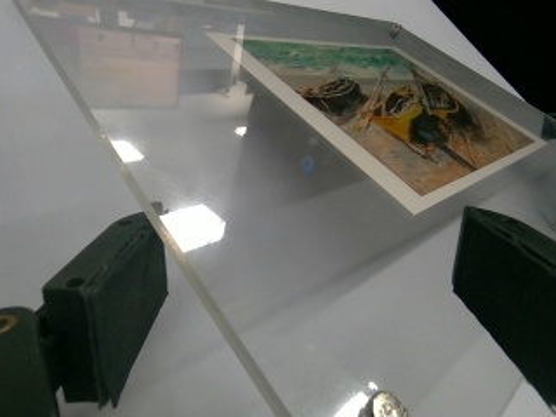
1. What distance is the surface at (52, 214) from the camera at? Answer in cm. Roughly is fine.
12 cm.
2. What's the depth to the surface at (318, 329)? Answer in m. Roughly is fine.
0.14 m.
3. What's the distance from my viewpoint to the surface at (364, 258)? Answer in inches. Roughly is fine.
7 in.
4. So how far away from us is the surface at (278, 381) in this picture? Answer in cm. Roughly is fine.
13 cm.
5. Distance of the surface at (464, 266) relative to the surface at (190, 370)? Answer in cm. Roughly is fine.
9 cm.
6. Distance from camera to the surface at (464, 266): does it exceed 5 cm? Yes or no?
Yes.
